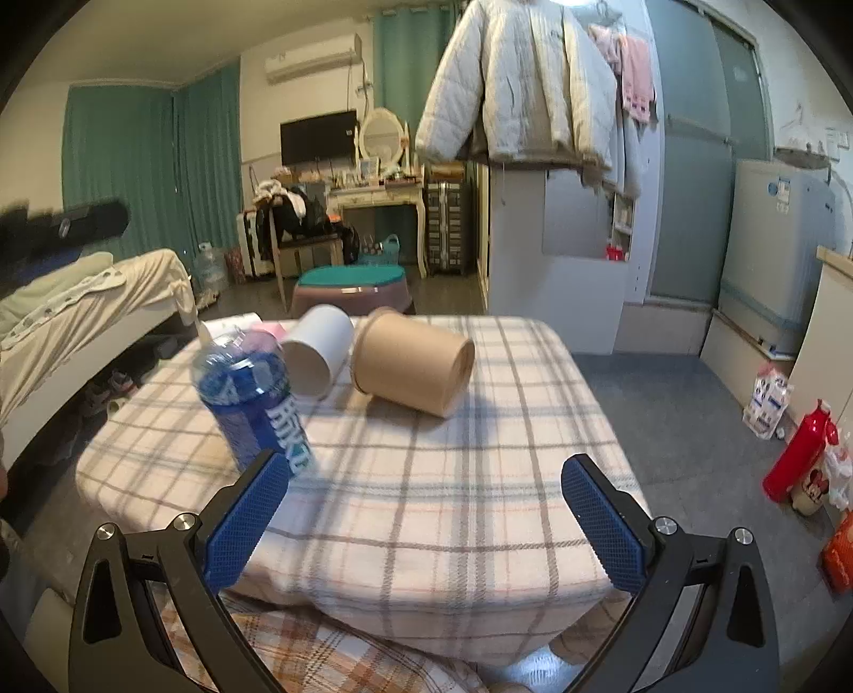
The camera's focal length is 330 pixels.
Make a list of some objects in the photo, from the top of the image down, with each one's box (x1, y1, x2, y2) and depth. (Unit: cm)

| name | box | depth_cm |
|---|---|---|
| white oval mirror | [359, 108, 404, 169] | 222.5 |
| black television | [280, 110, 357, 165] | 226.3 |
| black suitcase | [426, 181, 474, 274] | 228.5 |
| wooden chair | [270, 223, 344, 311] | 175.5 |
| teal and pink stool | [291, 265, 412, 318] | 80.8 |
| white paper cup | [281, 304, 353, 398] | 29.8 |
| brown paper cup | [351, 308, 474, 417] | 27.2 |
| blue plastic bottle | [192, 331, 313, 477] | 18.7 |

